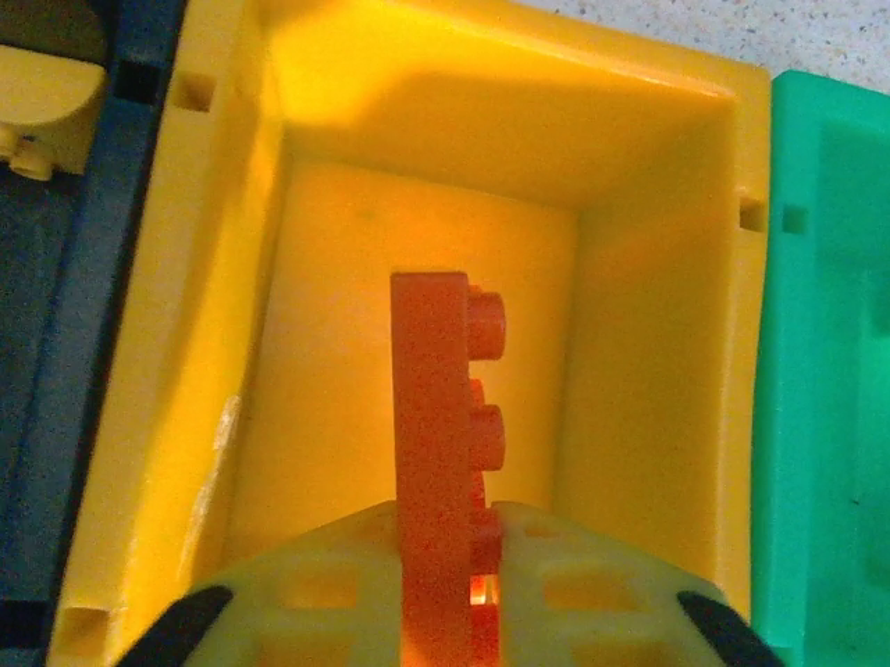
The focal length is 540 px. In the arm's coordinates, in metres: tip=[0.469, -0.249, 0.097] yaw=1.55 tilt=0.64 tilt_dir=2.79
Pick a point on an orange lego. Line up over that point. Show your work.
Orange lego: pixel (440, 403)
Where the gripper would land: (452, 531)
Offset right in the image ~ -0.007 m
Offset up in the image ~ 0.023 m
Image right, in the arm's axes = (cos(yaw), sin(yaw)) = (cos(1.55), sin(1.55)) = (0.021, 1.000)
Image up, in the arm's axes = (-sin(yaw), cos(yaw)) = (-1.000, 0.021)
Move = offset right * image right + offset up * image up = -0.007 * (0.021, 1.000) + 0.023 * (-1.000, 0.021) = (-0.023, -0.007) m
Goal = tip + move = (0.469, -0.249) + (-0.023, -0.007) = (0.446, -0.256) m
Length of the move = sqrt((-0.023)**2 + (-0.007)**2) = 0.024 m
Lined up already (within 0.02 m)? 0.024 >= 0.02, so no
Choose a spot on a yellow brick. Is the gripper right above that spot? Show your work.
Yellow brick: pixel (42, 104)
Where the gripper would land: (452, 531)
Offset right in the image ~ -0.091 m
Offset up in the image ~ 0.093 m
Image right, in the arm's axes = (cos(yaw), sin(yaw)) = (cos(1.55), sin(1.55)) = (0.021, 1.000)
Image up, in the arm's axes = (-sin(yaw), cos(yaw)) = (-1.000, 0.021)
Move = offset right * image right + offset up * image up = -0.091 * (0.021, 1.000) + 0.093 * (-1.000, 0.021) = (-0.095, -0.089) m
Goal = tip + move = (0.469, -0.249) + (-0.095, -0.089) = (0.374, -0.338) m
Length of the move = sqrt((-0.095)**2 + (-0.089)**2) = 0.130 m
Lined up (within 0.02 m)? 0.130 >= 0.02, so no
